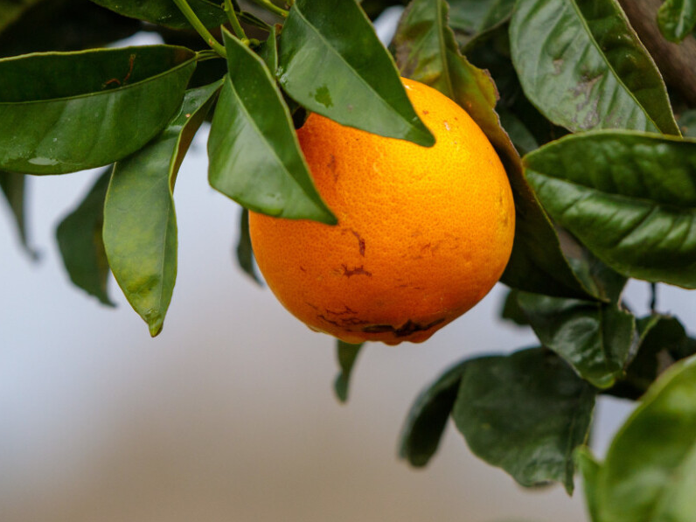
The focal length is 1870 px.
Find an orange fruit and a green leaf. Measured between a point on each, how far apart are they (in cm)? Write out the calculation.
Orange fruit: pixel (392, 227), depth ≈ 51.9 cm
Green leaf: pixel (48, 107), depth ≈ 51.9 cm
Offset across the image ≈ 10.1 cm
Depth offset = 51.9 - 51.9 = 0.0 cm
Distance = √(offset across the image² + depth offset²) = √(10.1² + 0.0²) = 10.1 cm
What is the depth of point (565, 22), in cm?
55.1
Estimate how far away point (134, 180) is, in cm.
52.0
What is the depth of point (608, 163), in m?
0.475
